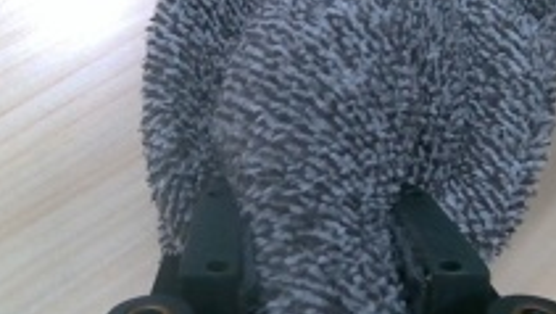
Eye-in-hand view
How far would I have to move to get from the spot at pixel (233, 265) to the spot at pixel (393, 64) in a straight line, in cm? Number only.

5.0

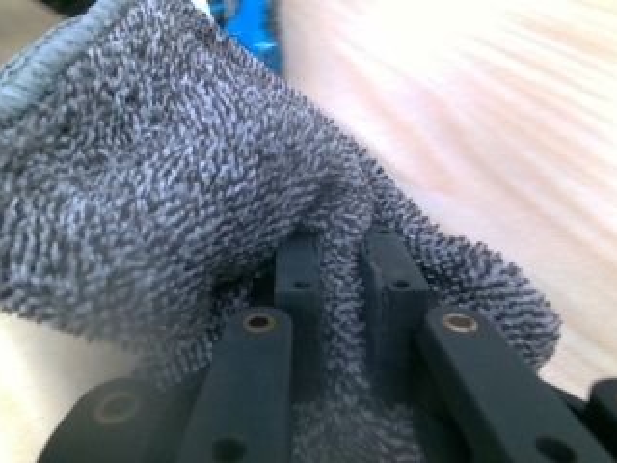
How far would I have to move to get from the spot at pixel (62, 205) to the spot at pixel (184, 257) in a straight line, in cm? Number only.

2.4

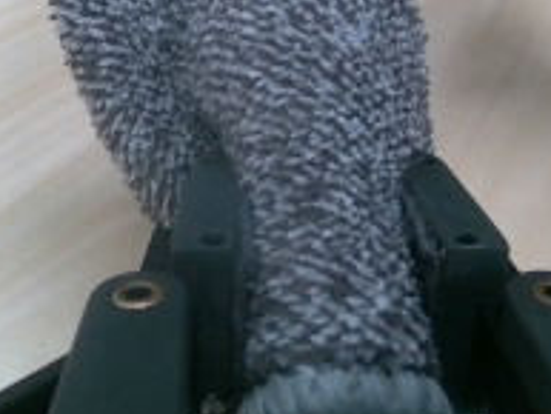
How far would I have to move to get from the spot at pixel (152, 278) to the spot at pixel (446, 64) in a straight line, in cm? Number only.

22.1

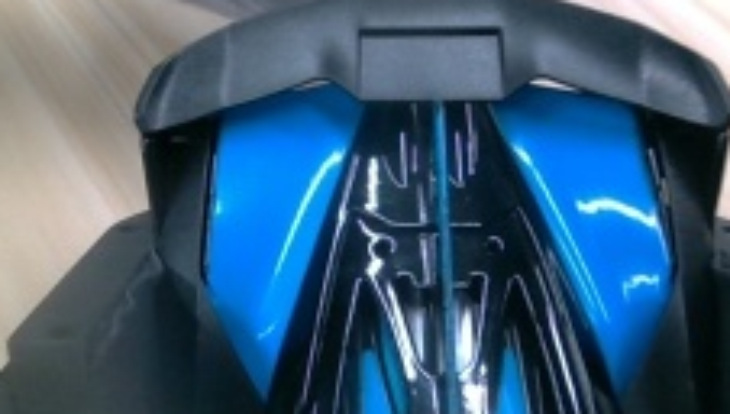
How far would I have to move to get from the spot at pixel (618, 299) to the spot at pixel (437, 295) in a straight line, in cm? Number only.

1.9

